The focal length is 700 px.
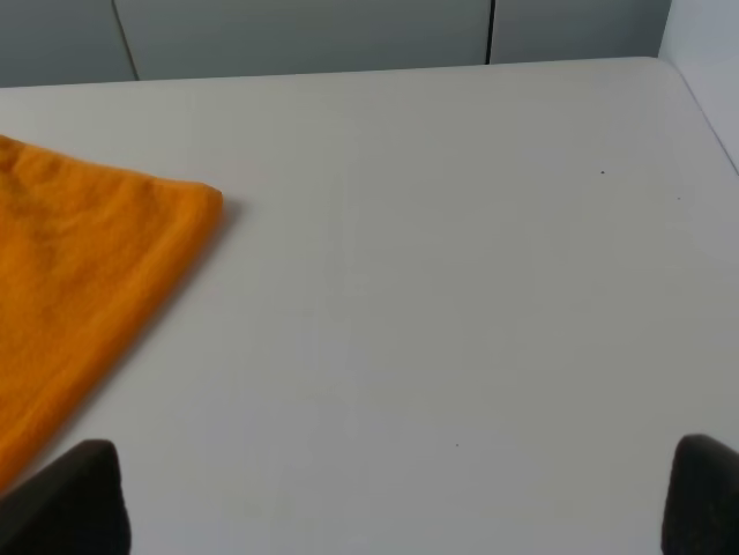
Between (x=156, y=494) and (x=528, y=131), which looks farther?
(x=528, y=131)

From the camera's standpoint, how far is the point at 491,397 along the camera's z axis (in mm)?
402

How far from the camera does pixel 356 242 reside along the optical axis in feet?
1.623

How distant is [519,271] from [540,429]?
0.122 meters

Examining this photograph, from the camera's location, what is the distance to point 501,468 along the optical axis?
0.370 meters

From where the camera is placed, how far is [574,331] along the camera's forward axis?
0.435 metres

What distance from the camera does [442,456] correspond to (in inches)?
14.84

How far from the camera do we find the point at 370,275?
0.472 m

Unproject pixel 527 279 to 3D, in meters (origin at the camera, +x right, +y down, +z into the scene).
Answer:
(0.103, 0.000, 0.466)

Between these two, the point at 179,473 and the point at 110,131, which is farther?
the point at 110,131

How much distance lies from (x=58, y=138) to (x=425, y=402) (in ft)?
1.296

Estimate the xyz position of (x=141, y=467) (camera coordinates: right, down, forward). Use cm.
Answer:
(-12.3, 10.1, 37.8)

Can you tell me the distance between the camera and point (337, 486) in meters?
0.367

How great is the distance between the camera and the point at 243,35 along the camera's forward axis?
724 millimetres

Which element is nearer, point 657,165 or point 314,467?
point 314,467

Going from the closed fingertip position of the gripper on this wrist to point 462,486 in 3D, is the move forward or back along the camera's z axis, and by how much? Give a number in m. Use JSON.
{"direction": "forward", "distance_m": 0.244}

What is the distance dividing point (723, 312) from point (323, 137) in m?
0.327

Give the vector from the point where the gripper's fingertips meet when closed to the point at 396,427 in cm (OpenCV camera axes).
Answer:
(1.1, 5.2, 27.0)

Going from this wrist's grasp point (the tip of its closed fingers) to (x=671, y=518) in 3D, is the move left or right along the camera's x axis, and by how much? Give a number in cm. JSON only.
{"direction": "right", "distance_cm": 4.6}

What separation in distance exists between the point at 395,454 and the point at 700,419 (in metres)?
0.169

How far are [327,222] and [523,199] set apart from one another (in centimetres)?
14.7

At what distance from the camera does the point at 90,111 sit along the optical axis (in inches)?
24.41

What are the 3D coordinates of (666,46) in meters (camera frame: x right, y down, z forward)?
(0.287, -0.226, 0.693)

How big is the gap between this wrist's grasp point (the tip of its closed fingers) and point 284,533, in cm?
25.3

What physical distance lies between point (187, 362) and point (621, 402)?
0.253 m
